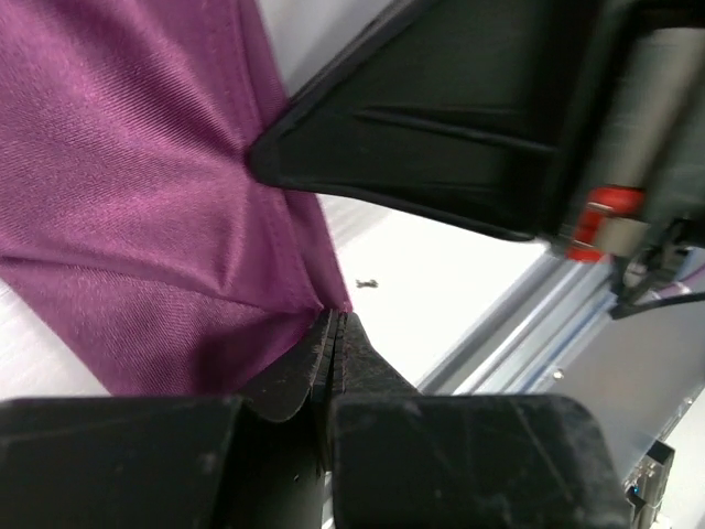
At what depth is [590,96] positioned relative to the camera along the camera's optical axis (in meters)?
0.086

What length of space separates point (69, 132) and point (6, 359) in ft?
0.202

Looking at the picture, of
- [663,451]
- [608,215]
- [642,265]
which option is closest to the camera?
[608,215]

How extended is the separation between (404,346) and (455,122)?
127 millimetres

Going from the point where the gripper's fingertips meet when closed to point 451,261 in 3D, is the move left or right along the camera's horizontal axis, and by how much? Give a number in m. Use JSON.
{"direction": "right", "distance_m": 0.051}

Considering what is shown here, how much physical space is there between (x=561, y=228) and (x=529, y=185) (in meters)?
0.013

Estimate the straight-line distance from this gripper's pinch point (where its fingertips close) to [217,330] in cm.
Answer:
4.0

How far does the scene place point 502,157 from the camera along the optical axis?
0.105 metres

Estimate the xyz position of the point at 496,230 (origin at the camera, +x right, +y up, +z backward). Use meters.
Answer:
(0.036, 0.010, -0.109)

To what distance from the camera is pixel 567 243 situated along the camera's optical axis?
10.0 centimetres

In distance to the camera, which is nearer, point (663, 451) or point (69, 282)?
point (69, 282)

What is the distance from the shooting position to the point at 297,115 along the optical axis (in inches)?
4.48

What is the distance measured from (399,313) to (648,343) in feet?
1.248

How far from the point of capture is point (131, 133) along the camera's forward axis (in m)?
0.108

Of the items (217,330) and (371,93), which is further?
(217,330)

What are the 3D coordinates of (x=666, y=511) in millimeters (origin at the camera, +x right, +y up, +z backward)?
(513, -397, -703)

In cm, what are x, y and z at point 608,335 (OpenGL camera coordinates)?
(21.7, -5.6, -36.6)

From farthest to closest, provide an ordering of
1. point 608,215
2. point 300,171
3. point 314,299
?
point 314,299
point 300,171
point 608,215

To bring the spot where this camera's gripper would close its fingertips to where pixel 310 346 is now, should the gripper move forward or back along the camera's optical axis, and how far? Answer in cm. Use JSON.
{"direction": "back", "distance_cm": 4.4}

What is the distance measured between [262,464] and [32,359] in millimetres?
103

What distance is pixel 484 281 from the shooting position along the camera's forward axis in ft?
0.750

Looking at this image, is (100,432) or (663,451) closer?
(100,432)

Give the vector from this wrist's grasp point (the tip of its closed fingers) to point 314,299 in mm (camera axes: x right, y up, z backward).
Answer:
(-9, 6, -5)

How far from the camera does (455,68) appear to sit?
9.7cm

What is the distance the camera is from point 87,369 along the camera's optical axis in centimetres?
12.4

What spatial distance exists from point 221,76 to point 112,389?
0.094m

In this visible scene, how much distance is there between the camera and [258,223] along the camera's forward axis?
138mm
